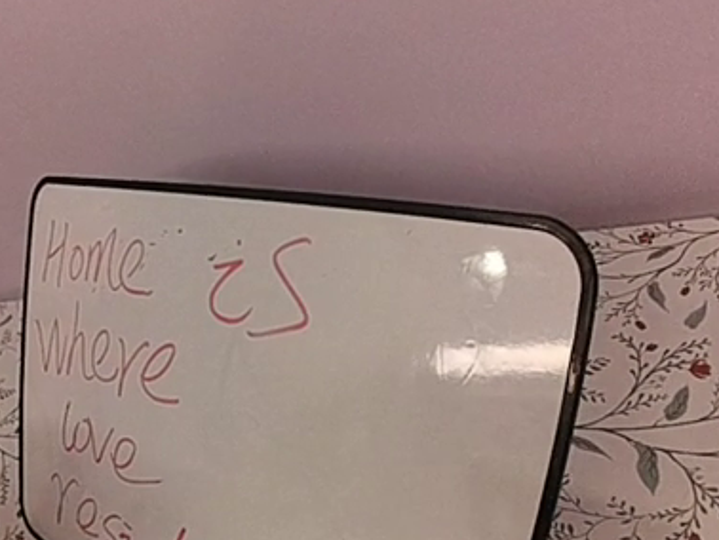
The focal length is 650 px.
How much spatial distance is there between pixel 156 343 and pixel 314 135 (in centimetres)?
26.8

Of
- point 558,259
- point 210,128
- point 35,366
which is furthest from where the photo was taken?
point 210,128

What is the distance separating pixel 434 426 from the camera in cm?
26.0

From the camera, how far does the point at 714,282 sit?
47.4cm

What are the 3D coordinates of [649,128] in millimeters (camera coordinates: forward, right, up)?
(501, 244, 118)

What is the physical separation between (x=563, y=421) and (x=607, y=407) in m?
0.227

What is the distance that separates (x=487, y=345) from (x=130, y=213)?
0.789 feet

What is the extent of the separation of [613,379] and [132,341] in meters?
0.333

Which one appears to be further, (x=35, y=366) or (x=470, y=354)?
(x=35, y=366)

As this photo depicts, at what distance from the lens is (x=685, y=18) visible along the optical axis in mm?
430

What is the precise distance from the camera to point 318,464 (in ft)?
0.968

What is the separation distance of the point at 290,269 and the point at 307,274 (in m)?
0.011

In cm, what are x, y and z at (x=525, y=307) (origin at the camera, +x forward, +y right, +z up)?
(24.0, 6.3, -1.4)

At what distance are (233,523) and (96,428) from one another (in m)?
0.137

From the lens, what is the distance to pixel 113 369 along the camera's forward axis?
39.0 centimetres

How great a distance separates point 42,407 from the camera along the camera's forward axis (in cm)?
44.8

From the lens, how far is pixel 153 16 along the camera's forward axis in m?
0.501

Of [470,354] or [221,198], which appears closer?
[470,354]

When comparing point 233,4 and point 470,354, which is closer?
point 470,354

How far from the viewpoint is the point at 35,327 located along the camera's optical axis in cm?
45.4

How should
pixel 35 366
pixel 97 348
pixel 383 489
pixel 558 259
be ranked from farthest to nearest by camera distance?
1. pixel 35 366
2. pixel 97 348
3. pixel 383 489
4. pixel 558 259

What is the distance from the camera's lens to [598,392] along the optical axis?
442 millimetres

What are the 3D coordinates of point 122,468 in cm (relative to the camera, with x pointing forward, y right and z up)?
(38.5, -15.1, -12.8)
